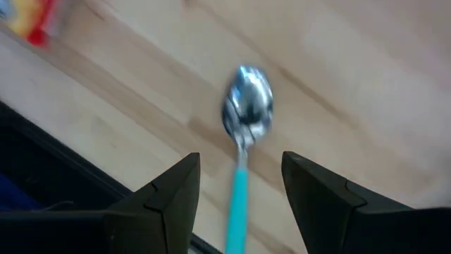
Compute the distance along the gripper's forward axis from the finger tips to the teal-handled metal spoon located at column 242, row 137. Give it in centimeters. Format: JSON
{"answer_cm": 7.6}
